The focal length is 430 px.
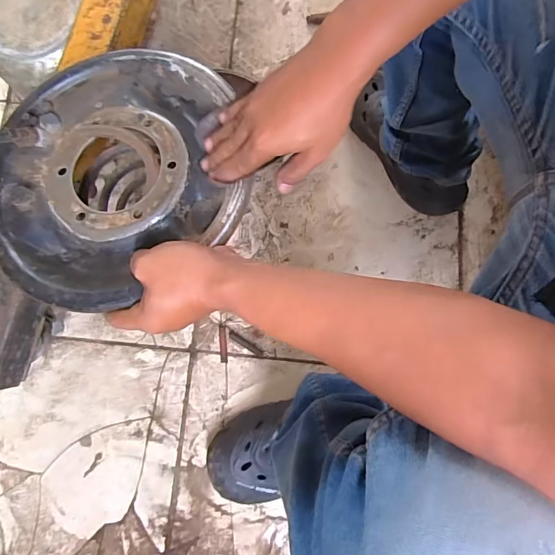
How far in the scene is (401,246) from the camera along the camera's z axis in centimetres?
68.0

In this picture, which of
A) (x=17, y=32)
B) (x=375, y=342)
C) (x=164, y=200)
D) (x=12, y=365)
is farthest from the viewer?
(x=17, y=32)

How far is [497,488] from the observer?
0.23 meters

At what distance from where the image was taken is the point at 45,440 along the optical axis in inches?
26.97

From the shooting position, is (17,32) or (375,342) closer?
(375,342)

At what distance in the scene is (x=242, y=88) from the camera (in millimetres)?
696

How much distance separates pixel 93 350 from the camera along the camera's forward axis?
0.69 m

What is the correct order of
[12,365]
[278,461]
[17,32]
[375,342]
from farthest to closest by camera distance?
1. [17,32]
2. [12,365]
3. [278,461]
4. [375,342]

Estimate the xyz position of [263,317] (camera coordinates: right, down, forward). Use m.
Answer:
(-0.010, 0.025, 0.308)

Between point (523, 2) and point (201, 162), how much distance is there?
29.8 centimetres

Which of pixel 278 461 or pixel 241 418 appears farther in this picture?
pixel 241 418

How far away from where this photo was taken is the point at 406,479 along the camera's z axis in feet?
0.80

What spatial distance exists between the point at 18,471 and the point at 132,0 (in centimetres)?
72.0

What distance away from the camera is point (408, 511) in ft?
0.74

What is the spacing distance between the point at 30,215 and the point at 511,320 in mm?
416

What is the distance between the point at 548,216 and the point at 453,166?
254 mm

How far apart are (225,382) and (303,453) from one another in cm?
27.7

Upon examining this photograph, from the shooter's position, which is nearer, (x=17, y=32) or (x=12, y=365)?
(x=12, y=365)

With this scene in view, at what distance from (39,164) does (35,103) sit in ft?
0.22

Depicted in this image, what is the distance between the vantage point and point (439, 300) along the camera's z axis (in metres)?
0.27

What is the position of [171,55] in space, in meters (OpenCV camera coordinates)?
(-0.110, -0.232, 0.421)

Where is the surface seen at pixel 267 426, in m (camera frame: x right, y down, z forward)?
(-0.014, 0.196, 0.612)

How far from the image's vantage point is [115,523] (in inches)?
26.63
